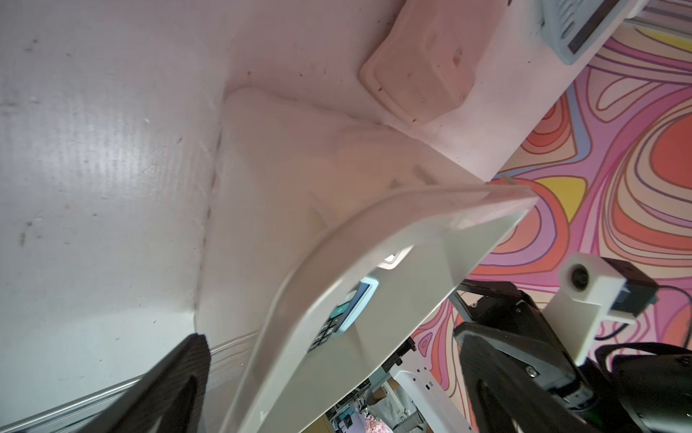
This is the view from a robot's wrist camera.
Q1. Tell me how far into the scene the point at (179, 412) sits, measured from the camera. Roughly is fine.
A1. Estimated at 7cm.

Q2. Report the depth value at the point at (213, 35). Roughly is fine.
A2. Around 13cm.

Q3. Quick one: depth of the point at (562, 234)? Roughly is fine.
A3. It's 57cm away.

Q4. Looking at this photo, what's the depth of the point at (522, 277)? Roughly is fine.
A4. Close to 63cm.

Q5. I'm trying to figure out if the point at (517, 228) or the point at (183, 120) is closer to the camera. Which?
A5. The closer one is the point at (183, 120).

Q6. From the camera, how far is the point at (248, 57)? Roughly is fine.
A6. I'd estimate 15cm.

